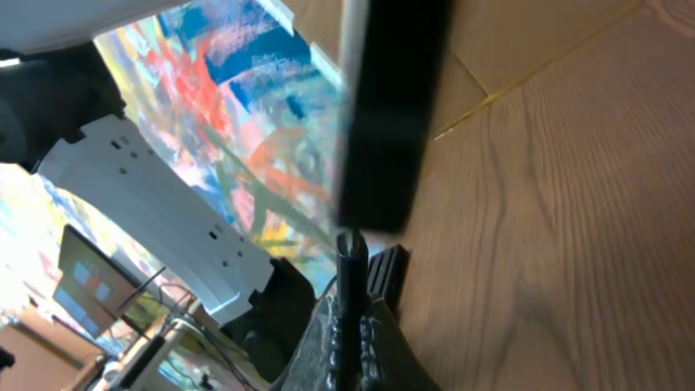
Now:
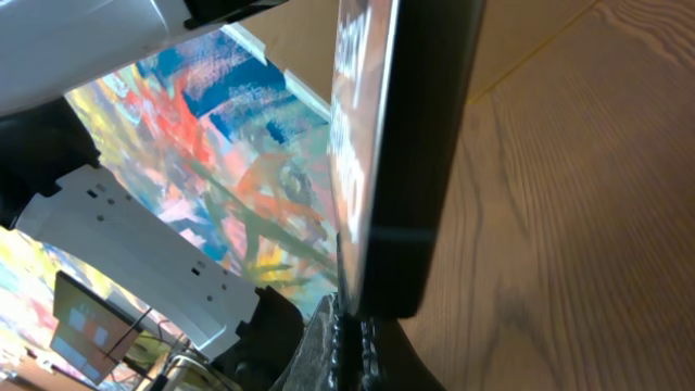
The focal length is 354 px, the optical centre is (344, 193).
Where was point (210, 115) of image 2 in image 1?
[230, 83]
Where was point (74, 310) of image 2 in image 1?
[79, 264]
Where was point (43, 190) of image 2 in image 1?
[68, 136]
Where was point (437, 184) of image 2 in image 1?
moved
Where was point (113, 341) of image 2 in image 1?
[114, 298]
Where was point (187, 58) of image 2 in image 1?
[212, 21]
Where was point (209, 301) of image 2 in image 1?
[224, 266]
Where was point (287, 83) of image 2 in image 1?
[312, 56]
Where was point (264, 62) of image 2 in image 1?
[291, 32]
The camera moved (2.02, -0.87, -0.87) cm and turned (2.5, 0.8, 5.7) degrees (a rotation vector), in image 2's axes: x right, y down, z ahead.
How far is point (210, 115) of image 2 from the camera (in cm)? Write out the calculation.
In image 1: (230, 83)
Lens distortion: small
Corrected for the turn = (230, 83) rotated by (-2.5, -0.8, -5.7) degrees = (216, 111)
Shift in x = 216 - 210 = 6 px, too small to triangulate
Depth by eye ~ 91.1 cm
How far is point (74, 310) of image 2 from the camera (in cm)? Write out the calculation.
In image 1: (79, 264)
Lens distortion: small
Corrected for the turn = (79, 264) rotated by (-2.5, -0.8, -5.7) degrees = (77, 308)
Shift in x = 77 - 74 = 3 px, too small to triangulate
Depth by eye ~ 158.2 cm
